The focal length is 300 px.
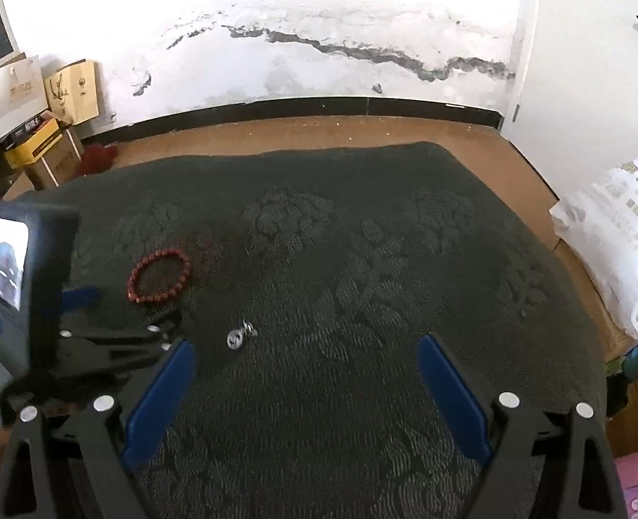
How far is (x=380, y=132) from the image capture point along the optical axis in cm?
131.5

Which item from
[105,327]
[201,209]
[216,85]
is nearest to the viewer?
[105,327]

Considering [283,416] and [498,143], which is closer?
[283,416]

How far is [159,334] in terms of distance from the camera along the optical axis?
0.20 m

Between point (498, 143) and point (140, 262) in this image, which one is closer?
point (140, 262)

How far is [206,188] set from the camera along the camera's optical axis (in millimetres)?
331

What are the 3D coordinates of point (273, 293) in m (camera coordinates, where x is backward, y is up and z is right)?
(-0.239, -0.028, -0.037)

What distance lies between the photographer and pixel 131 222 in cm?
29.8

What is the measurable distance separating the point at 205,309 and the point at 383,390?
0.15m

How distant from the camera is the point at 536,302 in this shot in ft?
0.73

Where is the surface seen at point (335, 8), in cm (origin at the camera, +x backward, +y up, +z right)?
(-100.2, 112.9, 8.6)

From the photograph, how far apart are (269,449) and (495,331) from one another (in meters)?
0.19

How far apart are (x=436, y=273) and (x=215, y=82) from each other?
1.47 meters

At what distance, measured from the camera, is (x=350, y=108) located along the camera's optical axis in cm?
139.9

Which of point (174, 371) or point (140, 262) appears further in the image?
point (140, 262)

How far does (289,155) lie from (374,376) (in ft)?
0.95

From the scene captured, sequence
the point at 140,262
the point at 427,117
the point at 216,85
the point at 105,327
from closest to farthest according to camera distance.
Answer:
the point at 105,327 < the point at 140,262 < the point at 216,85 < the point at 427,117

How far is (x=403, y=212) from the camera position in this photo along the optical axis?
0.30 meters

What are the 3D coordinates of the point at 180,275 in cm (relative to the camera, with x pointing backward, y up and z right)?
(-25.0, -1.5, -12.5)

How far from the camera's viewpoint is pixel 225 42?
1.09m

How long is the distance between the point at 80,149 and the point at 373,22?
163.3 centimetres

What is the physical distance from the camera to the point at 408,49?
1158mm

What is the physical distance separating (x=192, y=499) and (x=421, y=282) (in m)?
0.24
